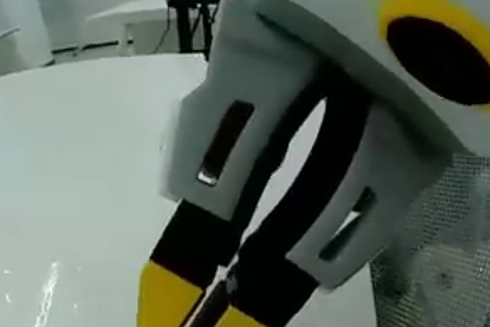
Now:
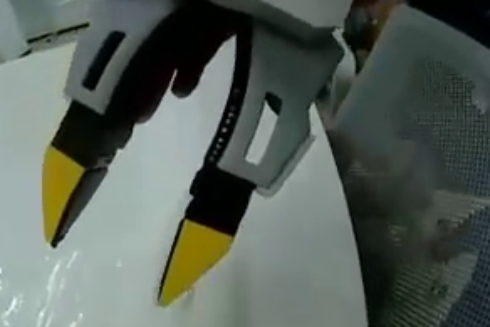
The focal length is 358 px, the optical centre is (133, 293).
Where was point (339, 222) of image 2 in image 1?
[351, 276]
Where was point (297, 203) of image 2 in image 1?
hidden
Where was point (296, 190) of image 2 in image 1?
hidden
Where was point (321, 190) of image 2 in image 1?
hidden
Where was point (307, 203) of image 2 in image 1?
hidden
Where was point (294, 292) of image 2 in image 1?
out of view
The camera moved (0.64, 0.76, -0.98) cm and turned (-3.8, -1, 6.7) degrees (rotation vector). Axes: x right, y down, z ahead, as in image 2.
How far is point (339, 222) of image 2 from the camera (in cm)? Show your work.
In image 1: (351, 276)
Lens distortion: too large to triangulate
Estimated depth ≈ 24.2 cm
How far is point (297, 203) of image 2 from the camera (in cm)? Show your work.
In image 1: hidden, so can't triangulate
Estimated depth ≈ 26.3 cm
